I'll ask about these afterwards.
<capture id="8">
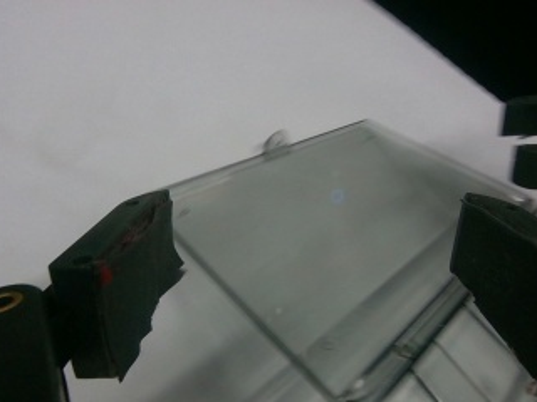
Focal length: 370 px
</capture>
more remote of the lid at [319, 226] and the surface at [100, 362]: lid at [319, 226]
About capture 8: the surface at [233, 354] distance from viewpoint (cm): 14.6
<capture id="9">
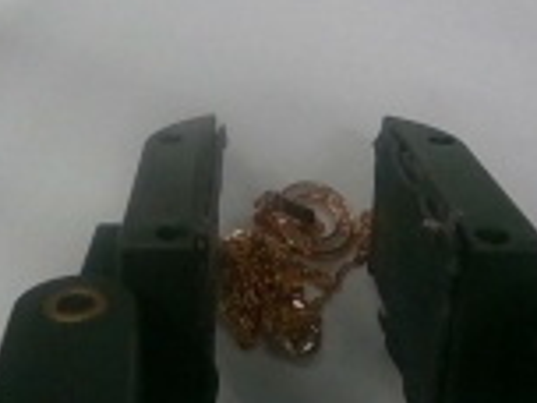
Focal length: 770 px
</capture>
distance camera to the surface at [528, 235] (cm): 7.3
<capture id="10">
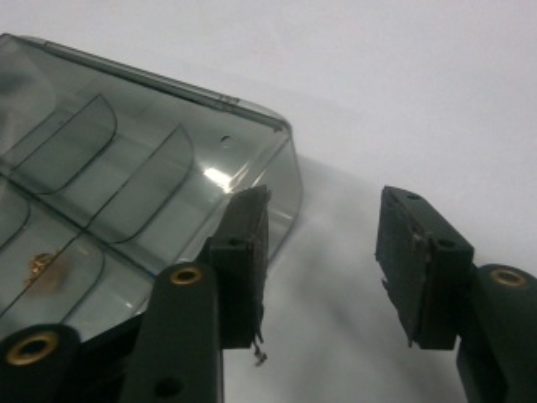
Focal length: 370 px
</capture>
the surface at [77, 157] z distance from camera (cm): 19.4
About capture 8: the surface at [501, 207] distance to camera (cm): 8.8
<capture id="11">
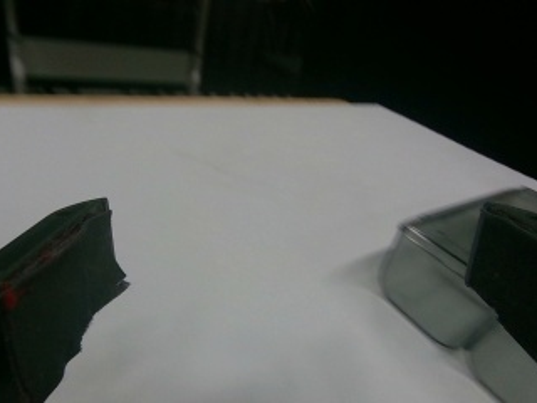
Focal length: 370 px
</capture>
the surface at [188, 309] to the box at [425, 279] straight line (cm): 12.9
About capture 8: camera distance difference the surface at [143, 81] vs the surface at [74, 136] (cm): 4.4
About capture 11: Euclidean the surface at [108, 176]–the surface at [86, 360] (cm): 15.4
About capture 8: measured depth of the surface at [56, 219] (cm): 16.0
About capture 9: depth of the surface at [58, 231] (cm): 11.3
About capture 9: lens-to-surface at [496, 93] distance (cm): 13.0
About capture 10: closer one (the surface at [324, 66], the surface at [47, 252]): surface at [47, 252]
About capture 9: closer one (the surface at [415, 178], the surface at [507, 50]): surface at [415, 178]
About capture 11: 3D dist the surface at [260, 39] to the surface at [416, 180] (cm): 164.1
